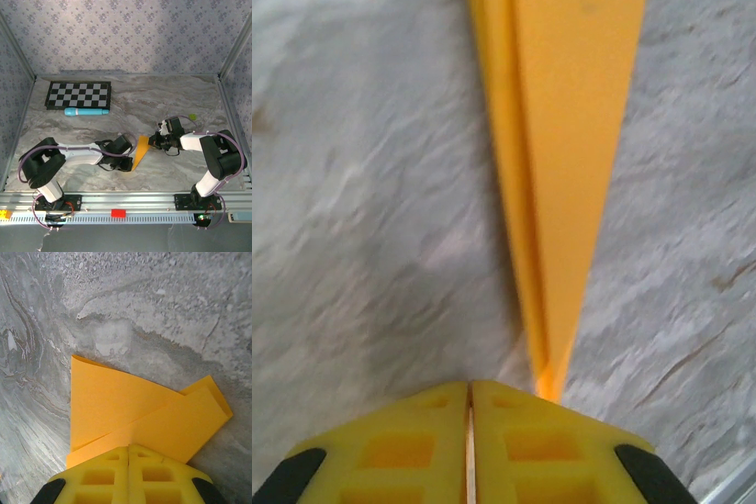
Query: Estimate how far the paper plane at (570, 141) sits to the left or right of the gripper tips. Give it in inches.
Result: Right: 0.8 inches
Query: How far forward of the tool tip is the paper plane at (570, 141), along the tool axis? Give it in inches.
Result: 0.5 inches
